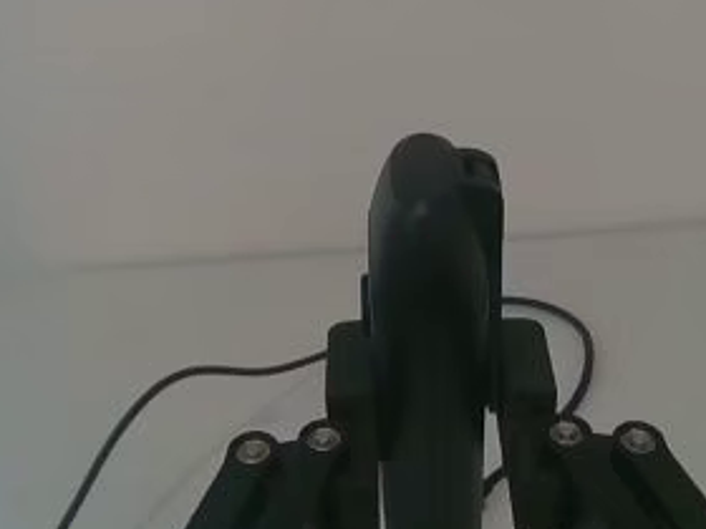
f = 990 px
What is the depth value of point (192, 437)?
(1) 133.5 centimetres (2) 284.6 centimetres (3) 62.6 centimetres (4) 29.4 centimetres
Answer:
(3)
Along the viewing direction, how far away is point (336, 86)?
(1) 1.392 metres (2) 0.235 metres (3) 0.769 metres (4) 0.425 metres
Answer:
(3)
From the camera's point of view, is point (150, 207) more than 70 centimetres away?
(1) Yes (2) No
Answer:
(1)
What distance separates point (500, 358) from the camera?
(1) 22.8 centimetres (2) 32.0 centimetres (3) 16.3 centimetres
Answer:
(3)
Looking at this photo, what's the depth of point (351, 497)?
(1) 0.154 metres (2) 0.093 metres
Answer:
(1)
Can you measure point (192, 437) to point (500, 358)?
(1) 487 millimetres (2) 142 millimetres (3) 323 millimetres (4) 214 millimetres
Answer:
(1)
